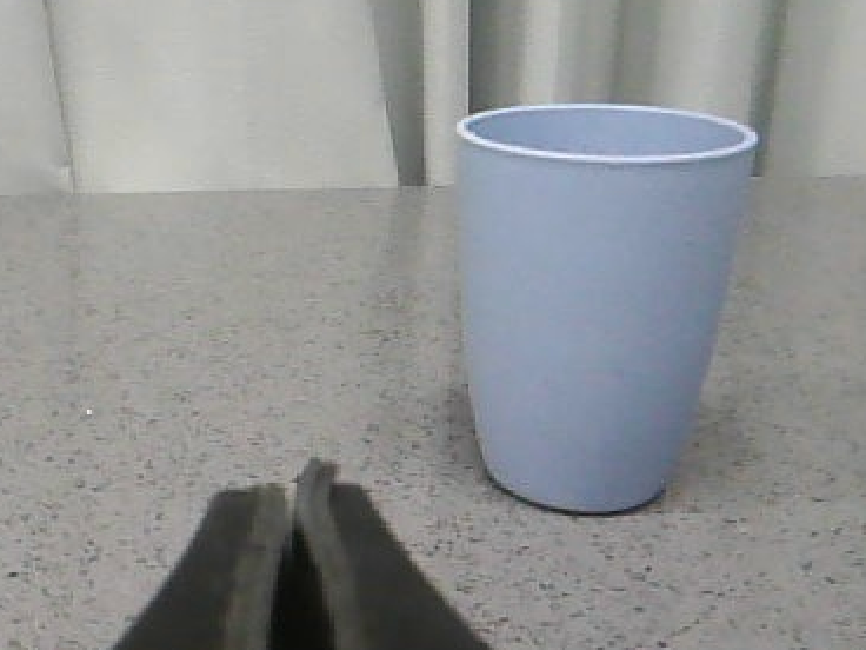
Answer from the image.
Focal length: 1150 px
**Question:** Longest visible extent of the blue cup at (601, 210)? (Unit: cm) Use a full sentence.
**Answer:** The estimate for the length of the blue cup at (601, 210) is 12.1 centimetres.

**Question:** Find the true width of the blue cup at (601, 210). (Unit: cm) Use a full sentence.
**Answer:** To grasp the blue cup at (601, 210), the gripper must open about 6.7 centimetres.

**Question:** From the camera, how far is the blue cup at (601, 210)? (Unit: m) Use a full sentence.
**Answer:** The blue cup at (601, 210) is at a depth of 0.287 metres.

